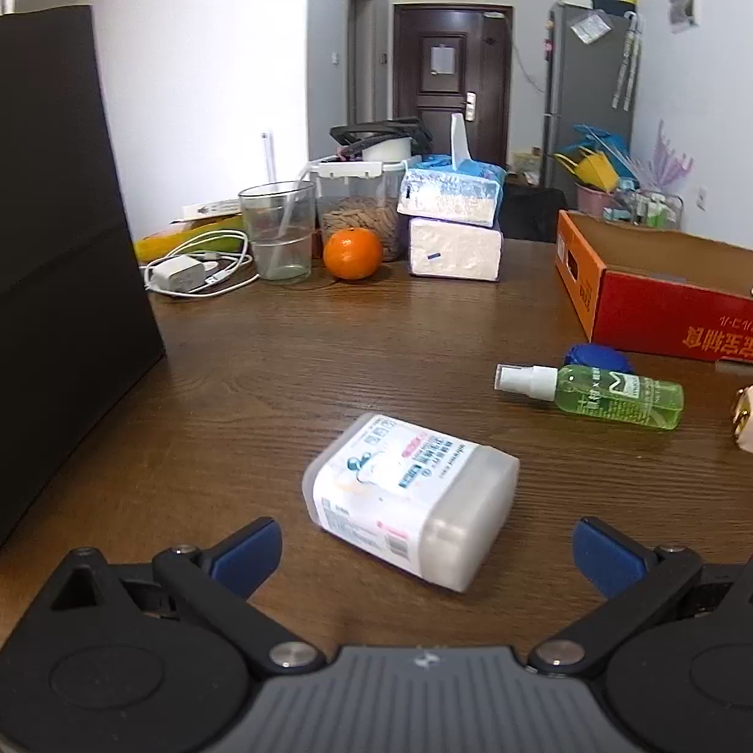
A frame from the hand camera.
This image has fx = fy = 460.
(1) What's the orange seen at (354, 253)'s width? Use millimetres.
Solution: The physical width of the orange seen at (354, 253) comes out to 63 mm.
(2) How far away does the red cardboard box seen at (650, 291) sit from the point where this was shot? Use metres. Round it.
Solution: The red cardboard box seen at (650, 291) has a depth from the camera of 0.33 m.
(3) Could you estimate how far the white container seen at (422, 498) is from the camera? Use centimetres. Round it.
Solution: The depth of the white container seen at (422, 498) is 18 cm.
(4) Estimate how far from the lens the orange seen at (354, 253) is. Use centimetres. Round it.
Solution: In camera coordinates, the orange seen at (354, 253) has a depth of 46 cm.
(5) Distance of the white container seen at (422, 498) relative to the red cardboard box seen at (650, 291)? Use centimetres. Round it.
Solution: Taking depth into account, the red cardboard box seen at (650, 291) and the white container seen at (422, 498) are 27 cm apart.
